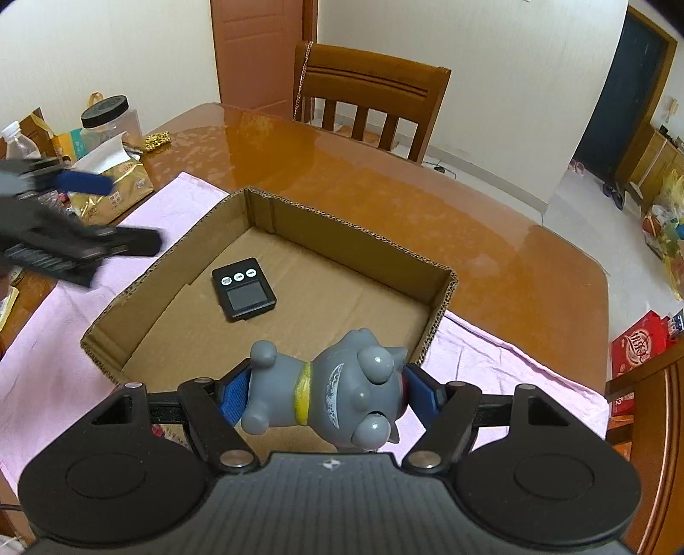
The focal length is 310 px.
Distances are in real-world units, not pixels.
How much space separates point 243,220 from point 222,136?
30.0 centimetres

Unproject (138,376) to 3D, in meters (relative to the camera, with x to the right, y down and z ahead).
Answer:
(-0.190, 0.082, 0.264)

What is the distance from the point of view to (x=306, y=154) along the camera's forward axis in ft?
1.656

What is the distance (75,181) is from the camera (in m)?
0.176

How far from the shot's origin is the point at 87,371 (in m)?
0.271

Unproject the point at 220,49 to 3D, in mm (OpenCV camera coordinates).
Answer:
(-544, -1204, 1157)

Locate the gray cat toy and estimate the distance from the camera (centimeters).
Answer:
(329, 395), 10.6 centimeters

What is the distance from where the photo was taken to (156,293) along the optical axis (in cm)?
28.2

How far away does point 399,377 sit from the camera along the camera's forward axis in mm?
116

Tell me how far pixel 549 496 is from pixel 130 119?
0.638 metres

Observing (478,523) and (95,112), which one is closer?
(478,523)

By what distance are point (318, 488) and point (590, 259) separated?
1.927 ft

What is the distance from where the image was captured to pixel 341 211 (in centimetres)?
42.3

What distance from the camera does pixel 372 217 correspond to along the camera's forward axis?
16.48 inches

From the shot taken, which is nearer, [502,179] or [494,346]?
[494,346]

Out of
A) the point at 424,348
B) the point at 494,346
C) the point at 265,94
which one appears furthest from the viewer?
the point at 265,94

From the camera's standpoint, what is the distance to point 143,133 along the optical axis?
42.17 inches

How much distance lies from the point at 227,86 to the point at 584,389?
1.827 m
